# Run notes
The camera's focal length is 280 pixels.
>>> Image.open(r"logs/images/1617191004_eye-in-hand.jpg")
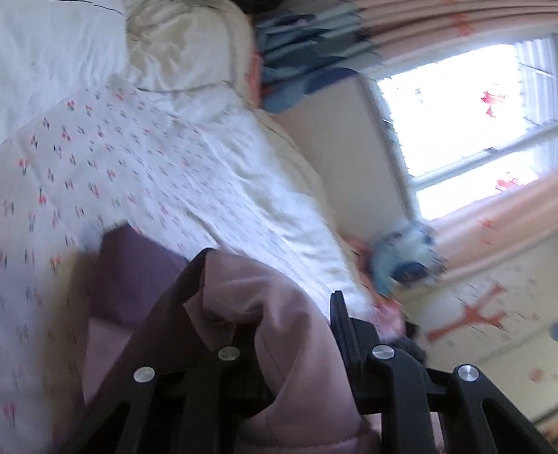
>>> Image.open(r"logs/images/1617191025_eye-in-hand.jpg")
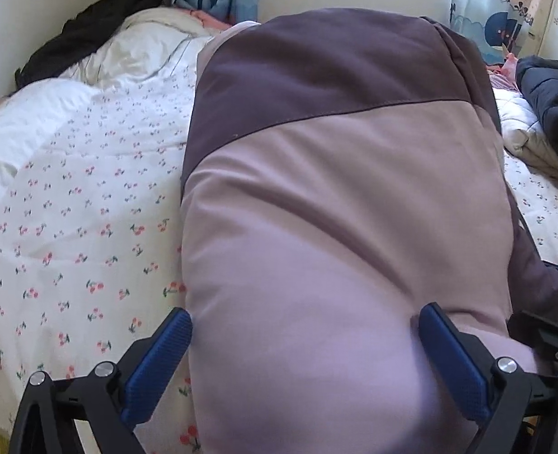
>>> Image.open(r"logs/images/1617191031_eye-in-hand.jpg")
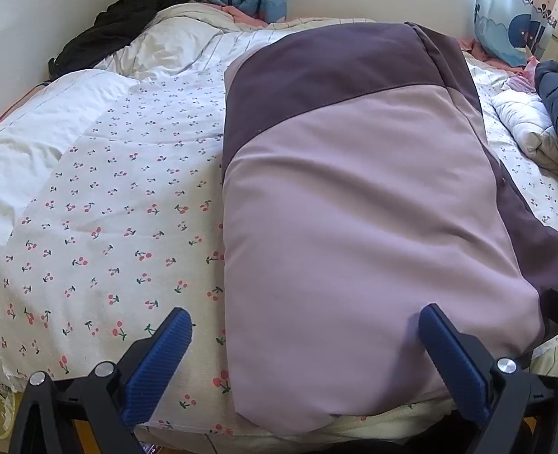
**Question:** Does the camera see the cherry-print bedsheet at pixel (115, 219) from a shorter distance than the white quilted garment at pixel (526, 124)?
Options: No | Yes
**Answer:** Yes

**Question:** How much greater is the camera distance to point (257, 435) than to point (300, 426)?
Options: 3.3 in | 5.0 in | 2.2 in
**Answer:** 2.2 in

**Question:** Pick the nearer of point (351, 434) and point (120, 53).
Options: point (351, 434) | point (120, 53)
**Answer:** point (351, 434)

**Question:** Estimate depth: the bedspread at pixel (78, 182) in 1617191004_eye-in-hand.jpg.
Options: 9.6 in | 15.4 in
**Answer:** 9.6 in

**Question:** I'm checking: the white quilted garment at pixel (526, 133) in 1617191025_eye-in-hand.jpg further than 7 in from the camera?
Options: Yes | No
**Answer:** Yes

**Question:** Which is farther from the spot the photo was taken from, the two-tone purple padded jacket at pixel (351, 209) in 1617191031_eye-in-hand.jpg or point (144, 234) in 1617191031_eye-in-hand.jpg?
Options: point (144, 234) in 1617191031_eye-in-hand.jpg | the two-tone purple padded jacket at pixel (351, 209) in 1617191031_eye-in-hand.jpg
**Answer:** point (144, 234) in 1617191031_eye-in-hand.jpg

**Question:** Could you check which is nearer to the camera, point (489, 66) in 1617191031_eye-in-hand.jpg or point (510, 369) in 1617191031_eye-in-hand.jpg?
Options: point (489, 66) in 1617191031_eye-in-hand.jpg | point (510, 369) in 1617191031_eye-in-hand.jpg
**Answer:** point (510, 369) in 1617191031_eye-in-hand.jpg

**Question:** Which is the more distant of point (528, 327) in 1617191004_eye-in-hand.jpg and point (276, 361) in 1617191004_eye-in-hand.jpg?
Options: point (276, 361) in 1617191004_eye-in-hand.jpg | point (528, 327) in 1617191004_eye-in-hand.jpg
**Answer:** point (528, 327) in 1617191004_eye-in-hand.jpg

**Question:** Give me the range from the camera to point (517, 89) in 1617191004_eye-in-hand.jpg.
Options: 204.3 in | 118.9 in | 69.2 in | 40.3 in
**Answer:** 40.3 in

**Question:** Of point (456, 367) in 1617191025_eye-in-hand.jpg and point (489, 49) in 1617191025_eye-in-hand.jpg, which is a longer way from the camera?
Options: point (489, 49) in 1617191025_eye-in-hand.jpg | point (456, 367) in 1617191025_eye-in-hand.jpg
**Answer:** point (489, 49) in 1617191025_eye-in-hand.jpg

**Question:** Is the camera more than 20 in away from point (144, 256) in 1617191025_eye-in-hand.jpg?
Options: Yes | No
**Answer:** No

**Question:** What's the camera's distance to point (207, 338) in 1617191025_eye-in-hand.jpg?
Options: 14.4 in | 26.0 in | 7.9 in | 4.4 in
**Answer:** 4.4 in

